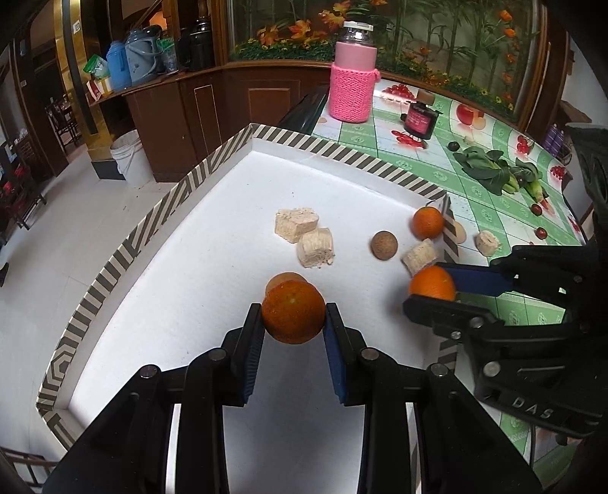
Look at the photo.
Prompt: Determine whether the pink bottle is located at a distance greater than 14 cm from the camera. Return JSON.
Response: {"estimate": true}

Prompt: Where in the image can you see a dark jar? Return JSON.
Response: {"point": [420, 119]}

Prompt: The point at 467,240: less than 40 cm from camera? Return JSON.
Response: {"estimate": true}

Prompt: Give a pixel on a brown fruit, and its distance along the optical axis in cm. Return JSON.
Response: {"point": [385, 244], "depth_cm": 17}

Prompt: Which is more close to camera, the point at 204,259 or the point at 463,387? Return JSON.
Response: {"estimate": "point at 463,387"}

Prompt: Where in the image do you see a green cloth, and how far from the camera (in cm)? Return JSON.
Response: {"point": [418, 167], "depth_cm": 28}

